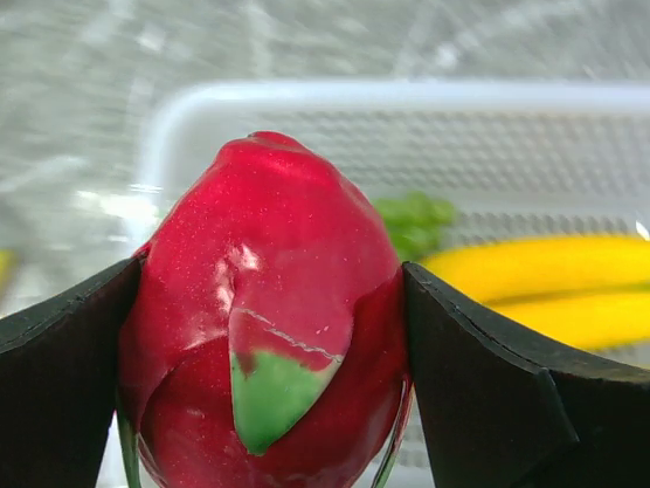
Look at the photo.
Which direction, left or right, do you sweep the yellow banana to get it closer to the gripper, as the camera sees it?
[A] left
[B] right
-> A
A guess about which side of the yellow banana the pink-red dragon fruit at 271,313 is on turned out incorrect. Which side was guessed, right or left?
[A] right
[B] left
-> A
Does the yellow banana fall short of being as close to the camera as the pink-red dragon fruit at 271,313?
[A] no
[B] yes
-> B
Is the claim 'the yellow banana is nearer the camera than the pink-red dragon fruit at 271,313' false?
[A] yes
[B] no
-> A
